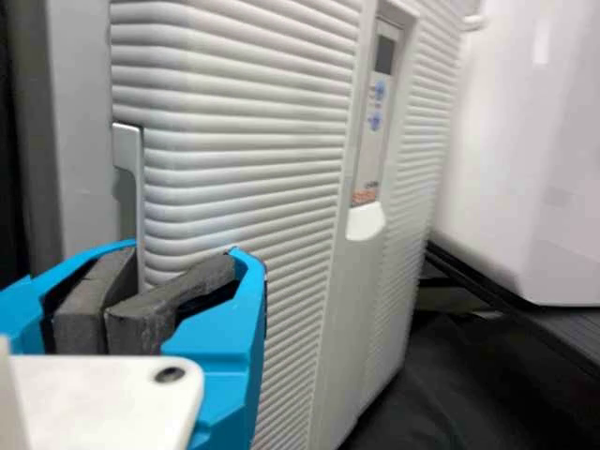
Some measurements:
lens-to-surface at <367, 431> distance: 39.6 centimeters.
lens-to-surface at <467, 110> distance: 40.9 centimeters.
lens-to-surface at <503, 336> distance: 60.0 centimeters.
